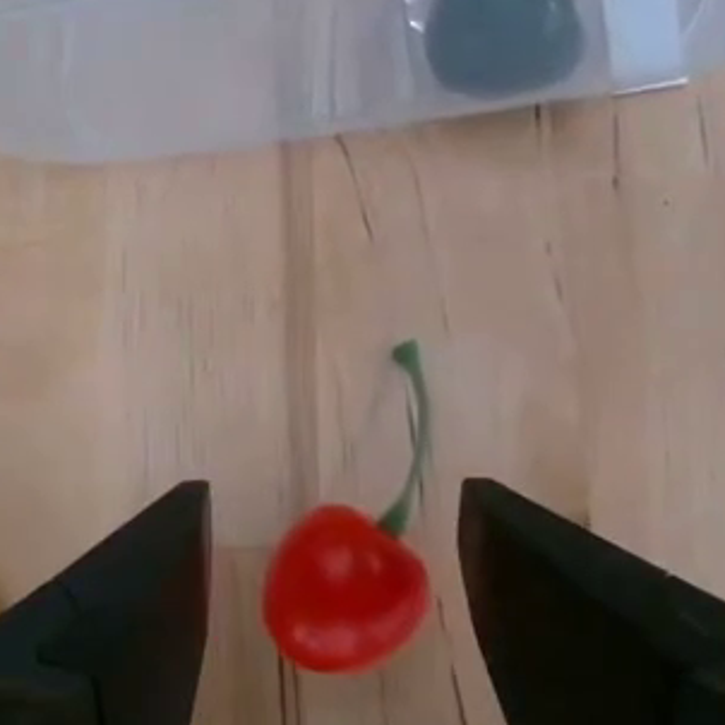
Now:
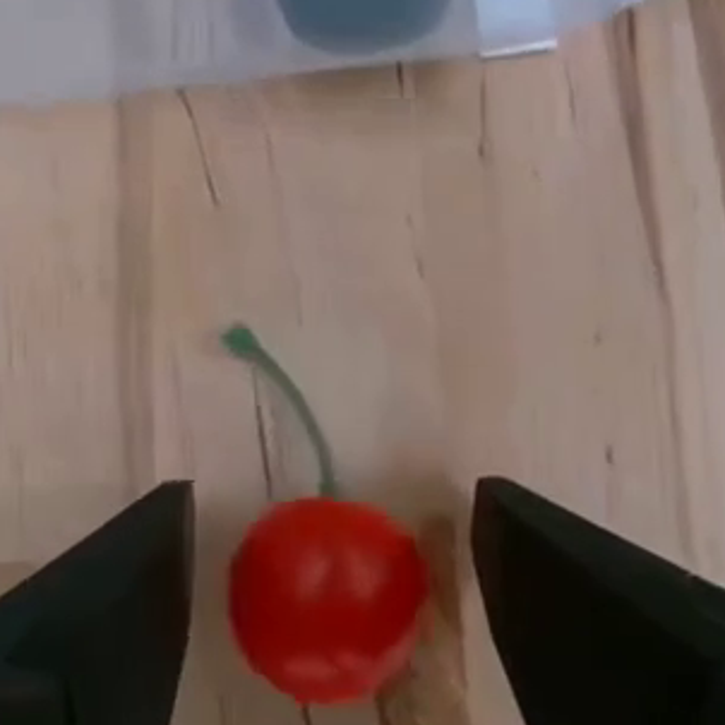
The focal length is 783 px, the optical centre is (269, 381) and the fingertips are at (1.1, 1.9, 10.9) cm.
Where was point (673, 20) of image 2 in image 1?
out of view
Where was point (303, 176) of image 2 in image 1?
[449, 208]
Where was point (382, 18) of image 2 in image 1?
[521, 67]
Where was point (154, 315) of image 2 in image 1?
[317, 333]
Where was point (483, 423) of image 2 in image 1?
[616, 432]
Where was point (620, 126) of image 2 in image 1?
out of view
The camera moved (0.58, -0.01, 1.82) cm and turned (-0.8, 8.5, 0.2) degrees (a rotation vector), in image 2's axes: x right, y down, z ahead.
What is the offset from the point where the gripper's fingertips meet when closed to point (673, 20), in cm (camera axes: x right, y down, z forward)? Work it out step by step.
In image 1: out of view, so can't triangulate
Depth by eye ≈ 12.4 cm
Right of the camera = (x − centre x) × depth / focal length = (673 − 269) × 12.4 / 783 = 6.4 cm
Down from the camera = (y − centre y) × depth / focal length = (20 − 381) × 12.4 / 783 = -5.7 cm
Offset = (right, down, depth) − fingertips = (6.4, -5.7, 12.4) − (1.1, 1.9, 10.9) = (5.3, -7.6, 1.5) cm
Between the fingers? no
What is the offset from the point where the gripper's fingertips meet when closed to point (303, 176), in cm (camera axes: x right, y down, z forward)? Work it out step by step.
In image 1: (449, 208)
Lens distortion: small
Without the rotation = (449, 208) rotated by (0.8, -8.5, -0.2) degrees = (330, 200)
Shift in x = 330 − 303 = 27 px
Pixels from centre = 330 − 269 = 61 px
Depth = (focal length × move right − pixels from centre × move ahead) / shift = (783 × 0.58 − 61 × 1.82) / 27 = (454.14 − 111.02) / 27 = 343.12 / 27 = 12.7 cm
Right of the camera = (x − centre x) × depth / focal length = (303 − 269) × 12.7 / 783 = 0.6 cm
Down from the camera = (y − centre y) × depth / focal length = (176 − 381) × 12.7 / 783 = -3.3 cm
Offset = (right, down, depth) − fingertips = (0.6, -3.3, 12.7) − (1.1, 1.9, 10.9) = (-0.5, -5.2, 1.8) cm
Between the fingers? no
